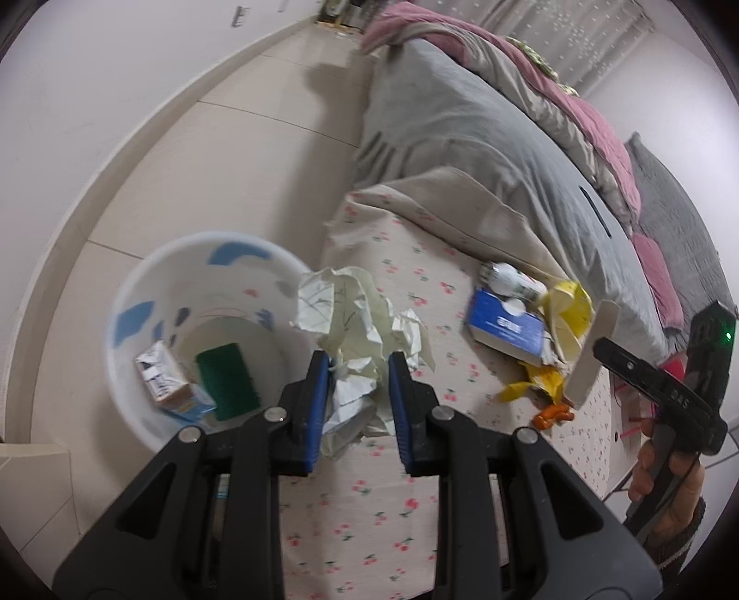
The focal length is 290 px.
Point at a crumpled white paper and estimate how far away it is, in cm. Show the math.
Location: (355, 323)
Endpoints: (348, 266), (383, 436)
Apparent size = √((383 − 348)² + (436 − 266)²) = 174 px
Real size ≈ 8.0 cm
Depth = focal length × real size ÷ apparent size = 290 × 8.0 ÷ 174 = 13.3 cm
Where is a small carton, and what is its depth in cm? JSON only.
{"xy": [161, 383], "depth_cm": 17.7}
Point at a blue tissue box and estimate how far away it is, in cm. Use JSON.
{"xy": [505, 330], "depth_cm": 25.8}
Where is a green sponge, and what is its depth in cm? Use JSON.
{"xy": [223, 381], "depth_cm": 29.1}
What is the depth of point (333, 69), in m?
1.090
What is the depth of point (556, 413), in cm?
24.4
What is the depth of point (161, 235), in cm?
47.4
